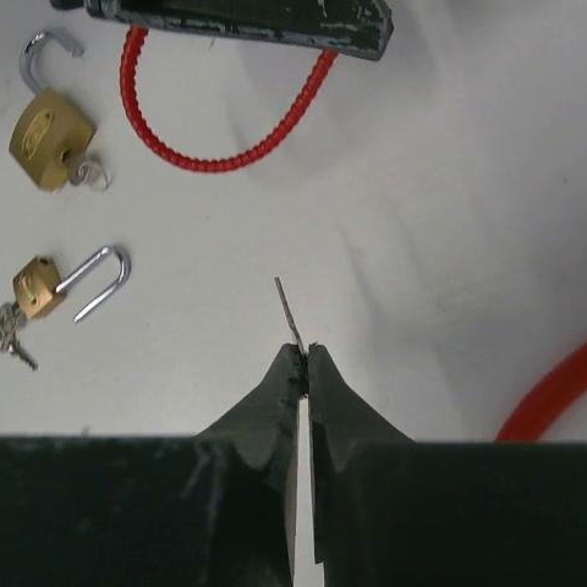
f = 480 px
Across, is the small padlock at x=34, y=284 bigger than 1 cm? Yes
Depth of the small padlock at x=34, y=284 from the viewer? About 28.0 cm
